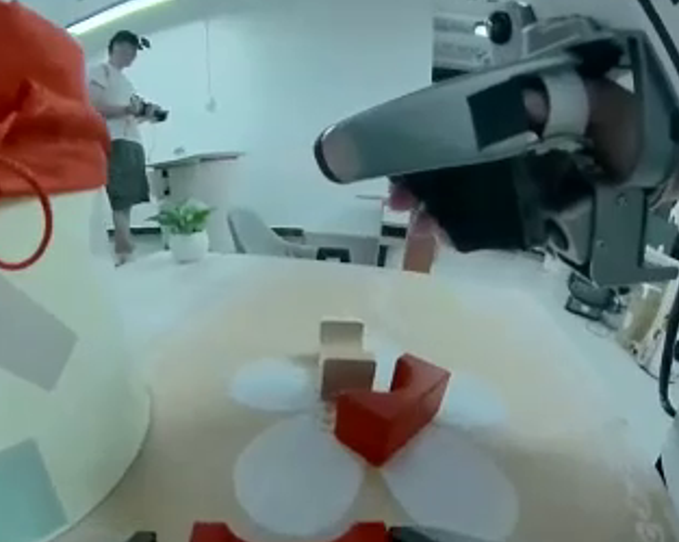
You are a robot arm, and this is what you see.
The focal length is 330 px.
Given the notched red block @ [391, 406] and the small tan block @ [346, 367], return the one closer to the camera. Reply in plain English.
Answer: Of the small tan block @ [346, 367] and the notched red block @ [391, 406], the one nearer the lens is the notched red block.
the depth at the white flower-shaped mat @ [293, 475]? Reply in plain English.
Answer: From the lens, the white flower-shaped mat @ [293, 475] is about 12.7 cm away.
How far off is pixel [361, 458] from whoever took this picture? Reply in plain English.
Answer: The camera sees pixel [361, 458] at a depth of 14.2 cm.
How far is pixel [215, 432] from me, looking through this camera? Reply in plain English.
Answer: The z-distance from the camera to pixel [215, 432] is 14.7 cm.
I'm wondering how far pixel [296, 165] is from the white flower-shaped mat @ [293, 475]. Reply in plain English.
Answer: The distance of the white flower-shaped mat @ [293, 475] from pixel [296, 165] is about 321.2 cm.
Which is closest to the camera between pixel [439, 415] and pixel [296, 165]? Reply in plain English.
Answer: Pixel [439, 415] and pixel [296, 165] differ in depth, and the closer of them is pixel [439, 415].
